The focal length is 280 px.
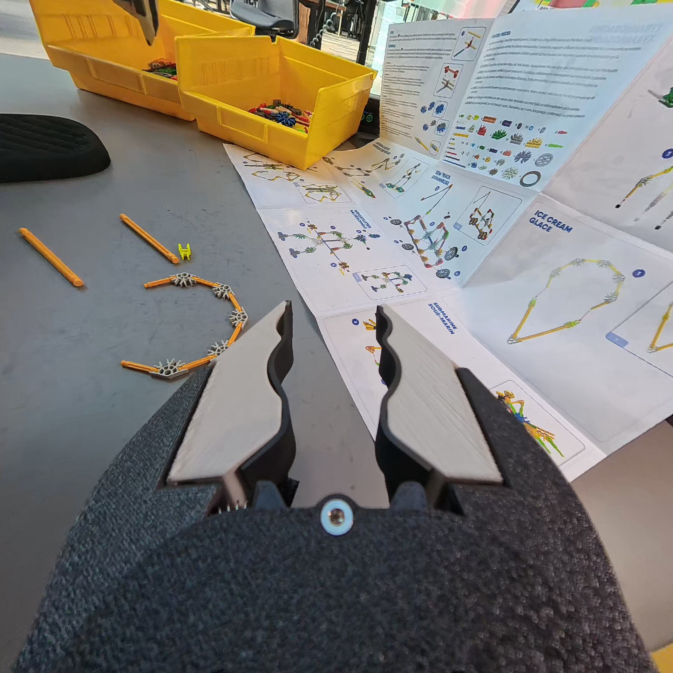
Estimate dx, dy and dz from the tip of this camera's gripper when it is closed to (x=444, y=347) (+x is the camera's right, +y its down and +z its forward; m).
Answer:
(0.100, 0.025, 0.108)

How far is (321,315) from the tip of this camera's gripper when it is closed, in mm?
102

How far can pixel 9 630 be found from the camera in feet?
0.37

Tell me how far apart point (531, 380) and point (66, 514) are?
0.32 metres

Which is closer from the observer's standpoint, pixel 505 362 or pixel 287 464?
pixel 287 464

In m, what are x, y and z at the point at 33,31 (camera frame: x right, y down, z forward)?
(-2.828, -2.855, 2.638)

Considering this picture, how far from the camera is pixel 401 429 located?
0.07m

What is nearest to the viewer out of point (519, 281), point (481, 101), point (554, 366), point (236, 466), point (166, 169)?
point (236, 466)

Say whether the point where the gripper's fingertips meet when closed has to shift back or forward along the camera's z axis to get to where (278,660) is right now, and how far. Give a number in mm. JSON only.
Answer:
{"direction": "back", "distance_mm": 115}

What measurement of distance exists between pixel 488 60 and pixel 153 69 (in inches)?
24.96

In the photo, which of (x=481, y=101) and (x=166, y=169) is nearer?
(x=481, y=101)

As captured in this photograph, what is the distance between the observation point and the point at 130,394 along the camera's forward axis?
0.590 feet

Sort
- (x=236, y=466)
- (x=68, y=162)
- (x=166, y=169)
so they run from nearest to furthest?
(x=236, y=466)
(x=68, y=162)
(x=166, y=169)

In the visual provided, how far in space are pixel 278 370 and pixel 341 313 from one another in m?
0.17

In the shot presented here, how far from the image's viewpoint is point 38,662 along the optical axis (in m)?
0.04

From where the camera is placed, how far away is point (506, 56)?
0.31 meters

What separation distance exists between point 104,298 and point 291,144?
327 mm

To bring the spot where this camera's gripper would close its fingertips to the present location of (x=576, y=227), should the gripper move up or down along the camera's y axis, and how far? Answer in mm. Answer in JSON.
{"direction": "up", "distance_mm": 84}

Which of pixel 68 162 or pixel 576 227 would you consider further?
pixel 68 162

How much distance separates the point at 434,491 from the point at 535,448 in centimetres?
2.8

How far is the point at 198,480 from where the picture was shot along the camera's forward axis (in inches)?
2.43

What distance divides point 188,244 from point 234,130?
0.26 m

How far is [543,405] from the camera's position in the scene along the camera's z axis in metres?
0.23

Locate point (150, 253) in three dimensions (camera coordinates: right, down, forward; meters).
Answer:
(-0.171, -0.076, 0.260)

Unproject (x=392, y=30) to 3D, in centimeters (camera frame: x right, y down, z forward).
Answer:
(8.5, -46.4, 42.8)

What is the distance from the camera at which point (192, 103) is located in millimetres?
409

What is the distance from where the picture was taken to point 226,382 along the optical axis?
0.286 ft
